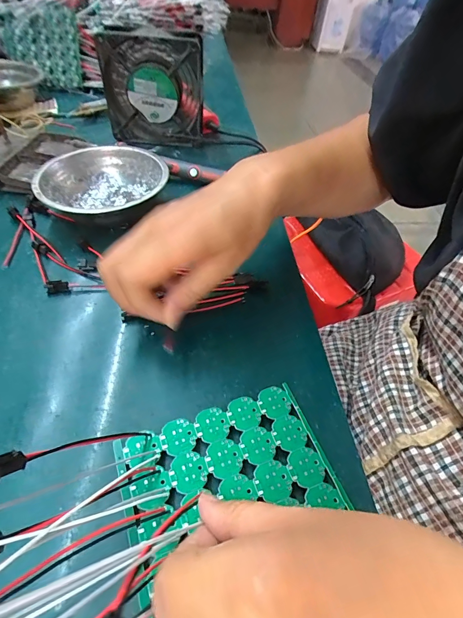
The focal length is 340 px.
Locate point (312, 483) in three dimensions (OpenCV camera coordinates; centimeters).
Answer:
(4.8, 10.2, 19.8)

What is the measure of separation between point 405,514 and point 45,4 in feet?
2.574

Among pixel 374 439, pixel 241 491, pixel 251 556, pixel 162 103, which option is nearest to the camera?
pixel 251 556

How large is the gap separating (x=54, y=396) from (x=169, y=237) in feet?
0.441

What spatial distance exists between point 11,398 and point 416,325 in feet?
1.067

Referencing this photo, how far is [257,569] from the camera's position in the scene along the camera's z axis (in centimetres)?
9.9

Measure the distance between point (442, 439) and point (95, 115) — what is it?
1.907 feet

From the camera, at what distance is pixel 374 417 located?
27.1 centimetres

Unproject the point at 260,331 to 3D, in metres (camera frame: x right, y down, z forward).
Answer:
(0.024, 0.019, 0.283)

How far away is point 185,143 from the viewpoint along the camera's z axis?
46.3cm

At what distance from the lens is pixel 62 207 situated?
30.0 centimetres

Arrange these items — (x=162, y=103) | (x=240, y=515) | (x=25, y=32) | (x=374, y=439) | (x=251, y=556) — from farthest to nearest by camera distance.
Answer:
(x=25, y=32) → (x=162, y=103) → (x=374, y=439) → (x=240, y=515) → (x=251, y=556)

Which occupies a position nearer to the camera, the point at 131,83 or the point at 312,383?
the point at 312,383

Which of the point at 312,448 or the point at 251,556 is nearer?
the point at 251,556

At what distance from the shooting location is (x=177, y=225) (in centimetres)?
21.4

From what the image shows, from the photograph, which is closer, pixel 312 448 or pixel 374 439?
pixel 312 448

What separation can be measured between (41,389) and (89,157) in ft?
0.859

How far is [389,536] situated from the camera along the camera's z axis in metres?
0.113

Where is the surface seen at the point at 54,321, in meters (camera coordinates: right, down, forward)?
(-0.141, 0.010, 0.269)

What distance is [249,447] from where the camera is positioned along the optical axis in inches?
8.23

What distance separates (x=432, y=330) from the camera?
0.750ft

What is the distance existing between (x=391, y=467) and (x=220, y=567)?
195 millimetres

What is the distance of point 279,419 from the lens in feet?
0.726
